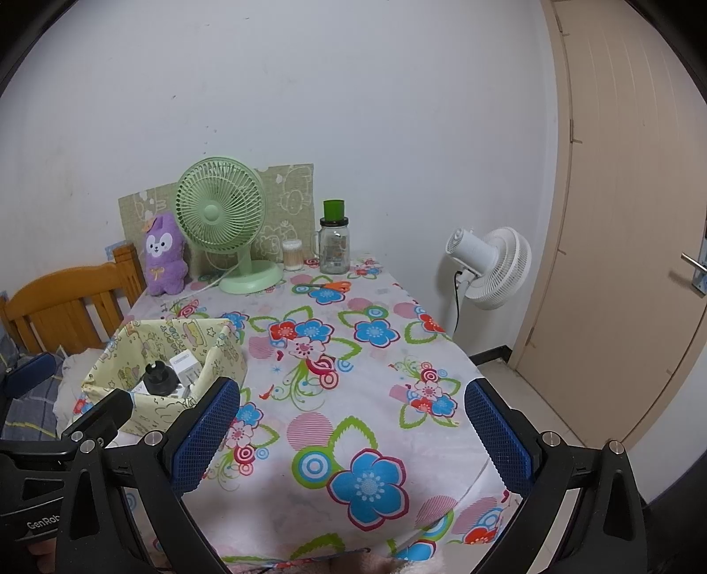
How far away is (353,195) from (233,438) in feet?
2.273

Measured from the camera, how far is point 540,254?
106.2 centimetres

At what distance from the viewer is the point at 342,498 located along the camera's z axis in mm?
230

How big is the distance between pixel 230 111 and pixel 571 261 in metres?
1.372

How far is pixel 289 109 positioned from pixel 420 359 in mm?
689

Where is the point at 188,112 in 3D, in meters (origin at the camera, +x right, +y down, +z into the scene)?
(-0.437, -0.509, 0.496)

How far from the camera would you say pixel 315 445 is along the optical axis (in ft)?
0.951

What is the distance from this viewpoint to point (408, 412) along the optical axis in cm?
33.0

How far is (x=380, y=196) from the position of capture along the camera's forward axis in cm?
78.0

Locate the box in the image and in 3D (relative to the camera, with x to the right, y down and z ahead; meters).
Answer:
(150,408), at (-0.217, 0.114, 0.217)

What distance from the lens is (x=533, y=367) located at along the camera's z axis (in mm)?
1195

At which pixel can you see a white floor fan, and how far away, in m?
(491, 264), 0.769 m

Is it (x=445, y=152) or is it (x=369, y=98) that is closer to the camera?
(x=369, y=98)

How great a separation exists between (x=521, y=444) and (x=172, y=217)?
805mm

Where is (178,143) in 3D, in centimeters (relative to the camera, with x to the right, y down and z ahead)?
(-46.8, -43.1, 53.2)

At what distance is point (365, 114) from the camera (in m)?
0.643

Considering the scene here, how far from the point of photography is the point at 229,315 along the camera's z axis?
0.534m

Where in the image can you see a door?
[627, 220]

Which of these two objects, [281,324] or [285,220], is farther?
[285,220]

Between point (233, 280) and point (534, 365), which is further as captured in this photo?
point (534, 365)
